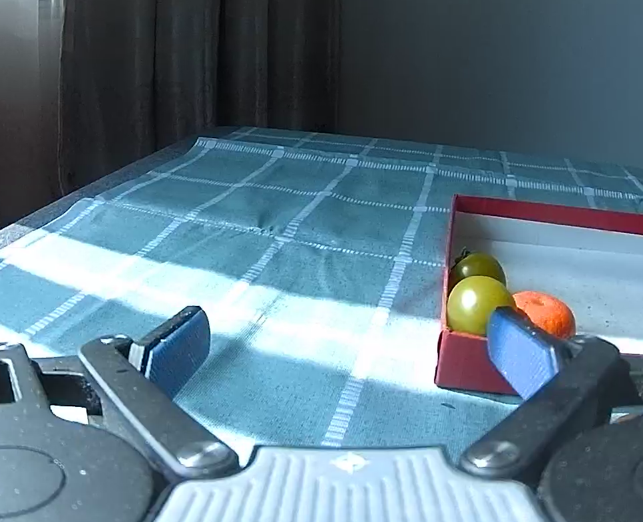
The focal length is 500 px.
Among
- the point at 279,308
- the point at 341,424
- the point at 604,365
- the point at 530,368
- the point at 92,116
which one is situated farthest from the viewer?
the point at 92,116

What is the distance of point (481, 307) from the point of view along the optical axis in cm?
21.6

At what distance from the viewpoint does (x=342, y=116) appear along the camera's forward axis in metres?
1.356

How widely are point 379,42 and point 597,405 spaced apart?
1298mm

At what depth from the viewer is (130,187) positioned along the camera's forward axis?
0.463 meters

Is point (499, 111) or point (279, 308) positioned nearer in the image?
point (279, 308)

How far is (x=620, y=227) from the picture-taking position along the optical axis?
13.64 inches

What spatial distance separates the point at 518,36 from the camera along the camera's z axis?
40.85 inches

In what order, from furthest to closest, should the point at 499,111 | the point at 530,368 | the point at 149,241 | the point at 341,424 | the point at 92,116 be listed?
the point at 499,111
the point at 92,116
the point at 149,241
the point at 341,424
the point at 530,368

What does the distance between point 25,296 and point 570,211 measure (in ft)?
1.303

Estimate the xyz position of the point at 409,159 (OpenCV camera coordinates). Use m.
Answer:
(0.105, -0.121, 0.582)

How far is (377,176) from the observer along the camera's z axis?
1.683 ft

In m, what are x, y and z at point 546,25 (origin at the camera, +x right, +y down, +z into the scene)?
(0.530, -0.545, 0.990)

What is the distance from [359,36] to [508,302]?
1.192m

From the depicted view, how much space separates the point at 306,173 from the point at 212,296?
0.253 m

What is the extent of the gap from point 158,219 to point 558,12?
1.044m

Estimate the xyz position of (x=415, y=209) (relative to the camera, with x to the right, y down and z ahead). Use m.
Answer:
(0.083, -0.045, 0.437)

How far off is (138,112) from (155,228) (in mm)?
542

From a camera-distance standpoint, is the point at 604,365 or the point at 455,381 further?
the point at 455,381

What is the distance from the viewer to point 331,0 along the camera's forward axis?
1205mm

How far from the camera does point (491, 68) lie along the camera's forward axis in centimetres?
110.3

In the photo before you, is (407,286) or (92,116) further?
(92,116)

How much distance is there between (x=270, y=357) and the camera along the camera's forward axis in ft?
0.820
